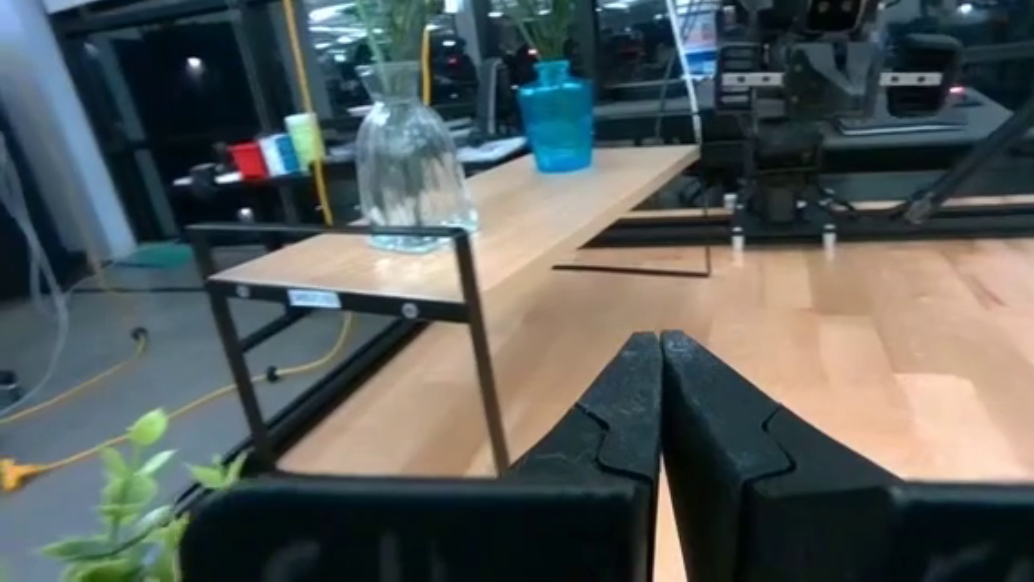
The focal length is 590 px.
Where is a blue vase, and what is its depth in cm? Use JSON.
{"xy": [555, 99], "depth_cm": 53.2}
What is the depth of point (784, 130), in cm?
68.6
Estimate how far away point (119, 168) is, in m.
4.02
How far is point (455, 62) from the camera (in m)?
3.46
